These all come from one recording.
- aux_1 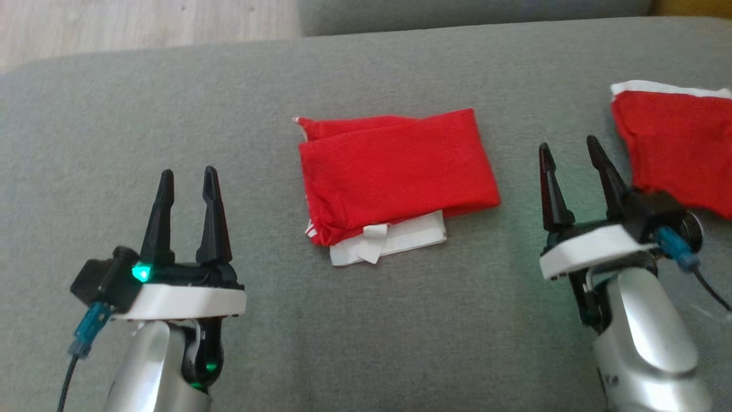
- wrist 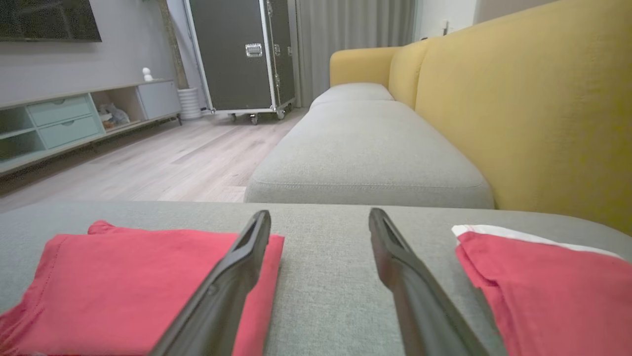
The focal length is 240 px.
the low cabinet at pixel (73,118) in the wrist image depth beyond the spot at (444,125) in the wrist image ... 81 centimetres.
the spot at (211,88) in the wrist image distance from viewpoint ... 246 centimetres.
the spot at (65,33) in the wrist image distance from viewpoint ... 176 centimetres.
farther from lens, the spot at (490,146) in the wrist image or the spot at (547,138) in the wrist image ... The spot at (490,146) in the wrist image.
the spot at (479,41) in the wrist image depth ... 68 centimetres.
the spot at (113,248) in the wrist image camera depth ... 21 centimetres.
